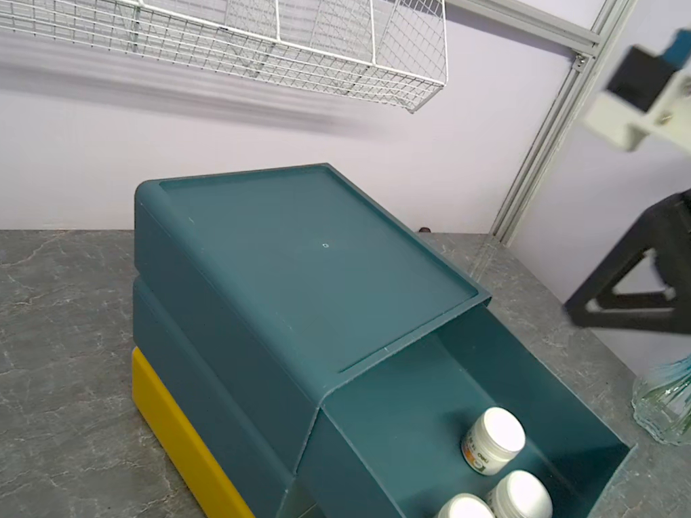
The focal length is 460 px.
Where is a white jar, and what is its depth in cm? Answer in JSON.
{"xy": [496, 437], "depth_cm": 30.3}
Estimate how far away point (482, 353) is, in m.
0.364
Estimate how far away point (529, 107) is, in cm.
89.4
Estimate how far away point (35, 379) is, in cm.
42.7
